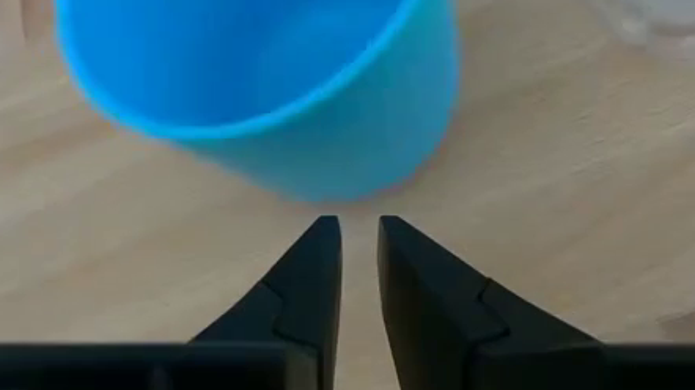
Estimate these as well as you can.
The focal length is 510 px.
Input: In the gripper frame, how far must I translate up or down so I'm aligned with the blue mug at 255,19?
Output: Go 3.7 cm up.
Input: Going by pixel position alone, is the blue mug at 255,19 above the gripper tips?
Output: Yes.
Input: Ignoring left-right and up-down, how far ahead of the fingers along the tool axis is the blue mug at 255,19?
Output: 7.2 cm in the pointing direction.
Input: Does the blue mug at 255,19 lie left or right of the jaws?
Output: From what I can see, left.
